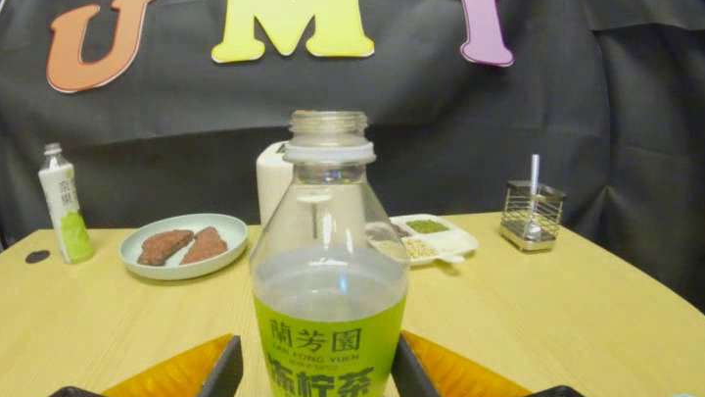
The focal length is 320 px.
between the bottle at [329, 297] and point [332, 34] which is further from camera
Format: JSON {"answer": "point [332, 34]"}
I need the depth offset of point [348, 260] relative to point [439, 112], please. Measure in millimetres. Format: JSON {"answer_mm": -520}
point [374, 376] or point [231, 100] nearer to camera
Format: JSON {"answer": "point [374, 376]"}
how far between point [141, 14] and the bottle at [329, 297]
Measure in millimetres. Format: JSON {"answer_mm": 762}
